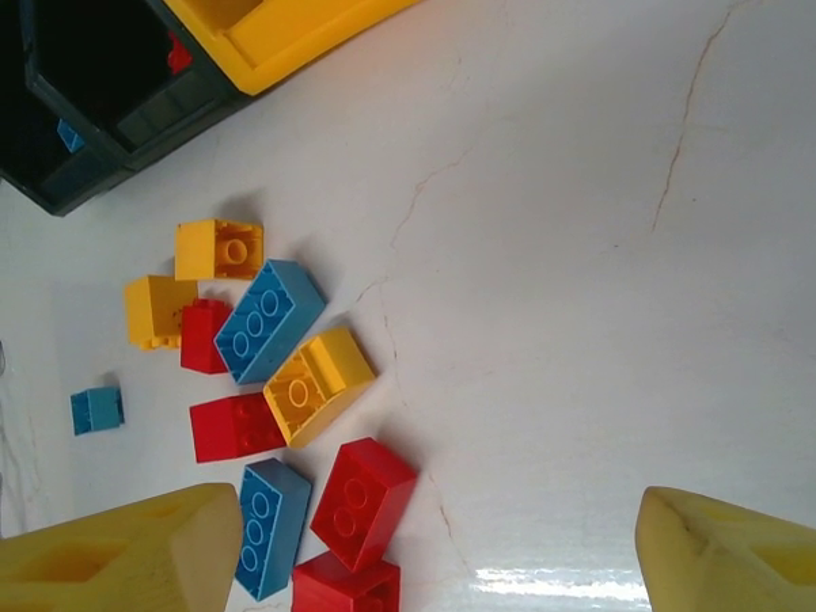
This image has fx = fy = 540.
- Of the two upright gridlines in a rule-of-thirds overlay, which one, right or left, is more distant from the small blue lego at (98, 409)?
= right
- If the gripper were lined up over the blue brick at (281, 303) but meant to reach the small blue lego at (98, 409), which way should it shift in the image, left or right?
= left
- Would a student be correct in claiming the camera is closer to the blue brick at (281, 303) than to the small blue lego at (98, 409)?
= yes
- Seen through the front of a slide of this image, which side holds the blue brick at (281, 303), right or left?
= left
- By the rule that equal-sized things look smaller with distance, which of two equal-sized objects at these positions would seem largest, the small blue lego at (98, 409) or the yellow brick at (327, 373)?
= the yellow brick
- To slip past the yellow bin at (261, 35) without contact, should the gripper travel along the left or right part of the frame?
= right
